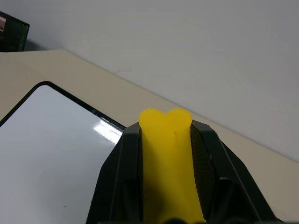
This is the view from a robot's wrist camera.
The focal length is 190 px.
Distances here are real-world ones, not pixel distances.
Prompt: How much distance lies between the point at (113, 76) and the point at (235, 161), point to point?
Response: 68.3 cm

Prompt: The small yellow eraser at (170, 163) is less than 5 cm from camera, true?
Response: No

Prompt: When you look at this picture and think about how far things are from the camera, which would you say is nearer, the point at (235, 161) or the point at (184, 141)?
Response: The point at (235, 161)

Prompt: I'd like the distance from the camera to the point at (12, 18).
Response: 72.4 cm

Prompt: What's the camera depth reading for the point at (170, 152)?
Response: 8.7 cm

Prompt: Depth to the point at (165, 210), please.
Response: 8.1 cm

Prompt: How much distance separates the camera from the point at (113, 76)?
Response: 71.1 cm

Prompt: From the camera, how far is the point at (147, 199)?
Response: 8.4 cm

